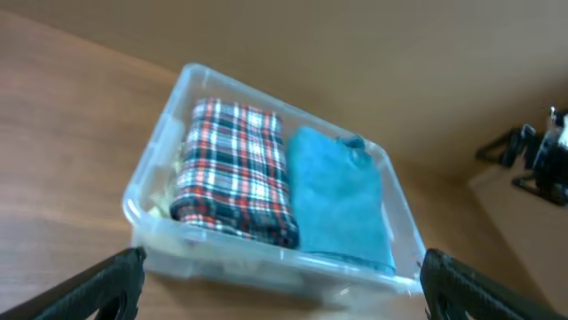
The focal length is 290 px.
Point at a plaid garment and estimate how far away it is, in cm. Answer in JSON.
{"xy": [236, 169], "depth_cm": 34.8}
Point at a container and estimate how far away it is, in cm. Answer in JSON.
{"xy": [145, 181], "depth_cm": 27.6}
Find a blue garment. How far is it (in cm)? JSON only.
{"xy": [337, 200], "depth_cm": 41.4}
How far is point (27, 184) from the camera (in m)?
0.339
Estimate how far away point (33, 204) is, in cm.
32.8
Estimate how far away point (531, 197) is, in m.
0.884
